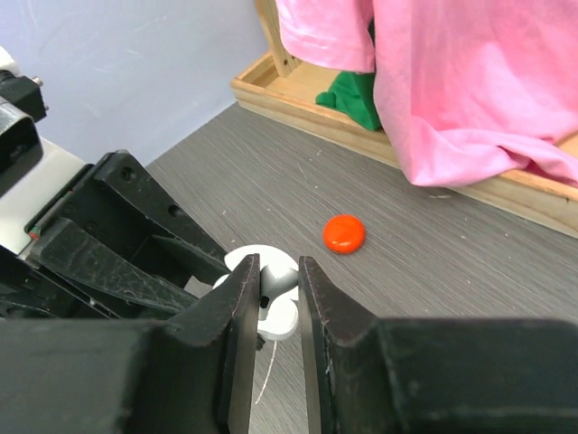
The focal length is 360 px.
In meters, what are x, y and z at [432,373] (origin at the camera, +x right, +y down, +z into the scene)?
(0.013, 0.013, 0.030)

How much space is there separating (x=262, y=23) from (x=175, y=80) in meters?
0.187

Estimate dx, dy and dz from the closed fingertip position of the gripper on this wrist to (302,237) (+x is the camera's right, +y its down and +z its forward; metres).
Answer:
(0.026, 0.003, 0.301)

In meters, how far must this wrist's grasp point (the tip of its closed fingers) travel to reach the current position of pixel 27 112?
0.135

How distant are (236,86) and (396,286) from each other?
1.437 feet

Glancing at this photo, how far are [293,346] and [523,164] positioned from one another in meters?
0.305

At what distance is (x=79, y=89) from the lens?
568 millimetres

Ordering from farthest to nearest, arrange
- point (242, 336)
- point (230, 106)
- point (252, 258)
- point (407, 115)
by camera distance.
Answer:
point (230, 106) > point (407, 115) > point (252, 258) > point (242, 336)

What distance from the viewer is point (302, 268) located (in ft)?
0.414

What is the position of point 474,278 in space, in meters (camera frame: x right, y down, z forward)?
(0.194, 0.058, 0.359)

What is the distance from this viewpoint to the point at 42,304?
34.0cm

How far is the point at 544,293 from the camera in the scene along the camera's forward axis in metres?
0.332

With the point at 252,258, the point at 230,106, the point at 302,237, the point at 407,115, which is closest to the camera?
the point at 252,258

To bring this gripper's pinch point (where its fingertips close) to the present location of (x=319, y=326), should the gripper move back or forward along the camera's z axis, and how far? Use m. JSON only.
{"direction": "back", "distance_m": 0.073}

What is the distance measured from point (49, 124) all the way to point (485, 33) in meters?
0.624

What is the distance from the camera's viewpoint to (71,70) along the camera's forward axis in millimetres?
548

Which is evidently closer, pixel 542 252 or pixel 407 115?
pixel 407 115

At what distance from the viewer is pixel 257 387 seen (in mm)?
358

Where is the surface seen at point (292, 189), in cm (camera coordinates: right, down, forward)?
(1.1, -4.5, 50.4)

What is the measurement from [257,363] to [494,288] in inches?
9.87

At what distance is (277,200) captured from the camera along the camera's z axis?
1.640 ft

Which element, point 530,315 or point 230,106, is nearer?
point 530,315

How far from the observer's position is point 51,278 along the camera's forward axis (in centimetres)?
18.4

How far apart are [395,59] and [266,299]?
224 mm

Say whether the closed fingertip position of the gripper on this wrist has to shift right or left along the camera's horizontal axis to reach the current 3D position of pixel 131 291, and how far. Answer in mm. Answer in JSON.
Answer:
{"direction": "left", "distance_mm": 76}

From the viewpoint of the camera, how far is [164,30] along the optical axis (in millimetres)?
591

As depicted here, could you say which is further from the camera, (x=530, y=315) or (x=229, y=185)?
(x=229, y=185)
